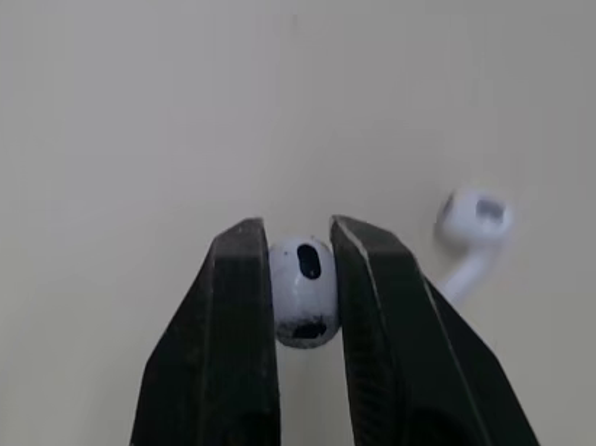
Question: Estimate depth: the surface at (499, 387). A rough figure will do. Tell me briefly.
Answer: Maybe 7 cm.

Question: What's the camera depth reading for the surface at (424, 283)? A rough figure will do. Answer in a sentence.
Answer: It's 8 cm away.

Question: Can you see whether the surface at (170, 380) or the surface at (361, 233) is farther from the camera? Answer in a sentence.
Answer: My answer is the surface at (361, 233).

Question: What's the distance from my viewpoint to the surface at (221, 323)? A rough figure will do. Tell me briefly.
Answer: Roughly 7 cm from the viewpoint.

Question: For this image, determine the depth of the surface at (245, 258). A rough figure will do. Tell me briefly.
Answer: Looks like 8 cm.

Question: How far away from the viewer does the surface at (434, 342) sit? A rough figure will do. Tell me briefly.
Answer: Maybe 7 cm.

